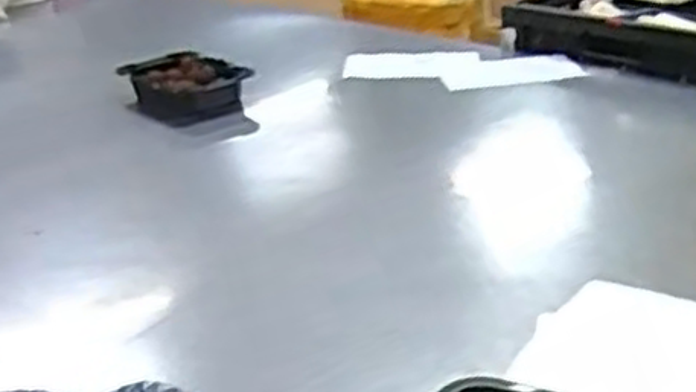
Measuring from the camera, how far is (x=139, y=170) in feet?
4.260

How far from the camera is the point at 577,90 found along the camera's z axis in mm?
1387

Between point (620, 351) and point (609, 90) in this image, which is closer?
point (620, 351)

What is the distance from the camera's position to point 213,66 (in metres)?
1.439

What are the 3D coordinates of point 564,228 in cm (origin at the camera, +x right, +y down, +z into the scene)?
(23.0, 3.4, 108.6)

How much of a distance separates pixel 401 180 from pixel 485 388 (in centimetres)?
55.2

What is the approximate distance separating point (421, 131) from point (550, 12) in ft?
1.210

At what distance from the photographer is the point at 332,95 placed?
143.5cm

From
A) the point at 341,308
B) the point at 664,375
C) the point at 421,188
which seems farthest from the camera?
the point at 421,188

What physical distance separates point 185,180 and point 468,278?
45.4cm

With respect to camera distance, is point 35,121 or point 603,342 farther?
point 35,121

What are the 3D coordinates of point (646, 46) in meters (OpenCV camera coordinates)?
(0.434, -0.217, 1.481)

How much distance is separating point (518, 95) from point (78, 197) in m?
0.591

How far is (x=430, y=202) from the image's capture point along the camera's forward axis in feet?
3.593

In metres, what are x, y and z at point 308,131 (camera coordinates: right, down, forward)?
(-0.050, -0.082, 1.345)

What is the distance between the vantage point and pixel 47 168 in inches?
51.40

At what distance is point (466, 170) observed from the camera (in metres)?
1.169

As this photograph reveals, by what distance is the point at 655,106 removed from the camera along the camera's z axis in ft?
4.375

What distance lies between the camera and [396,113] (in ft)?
4.615

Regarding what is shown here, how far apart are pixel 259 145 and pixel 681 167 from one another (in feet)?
1.675

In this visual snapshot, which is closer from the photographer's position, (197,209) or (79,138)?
(197,209)

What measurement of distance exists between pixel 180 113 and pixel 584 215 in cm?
57.8

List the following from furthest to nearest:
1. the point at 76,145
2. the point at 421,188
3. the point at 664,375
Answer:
the point at 76,145
the point at 421,188
the point at 664,375
